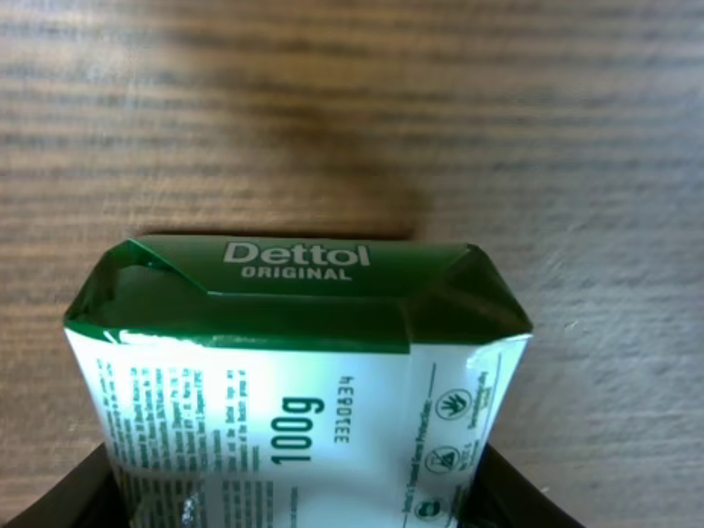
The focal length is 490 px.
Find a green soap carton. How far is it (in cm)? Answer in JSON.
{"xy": [299, 361], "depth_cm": 5.6}
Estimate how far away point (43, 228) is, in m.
0.08
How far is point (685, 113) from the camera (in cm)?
7.6
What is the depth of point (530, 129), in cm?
7.6
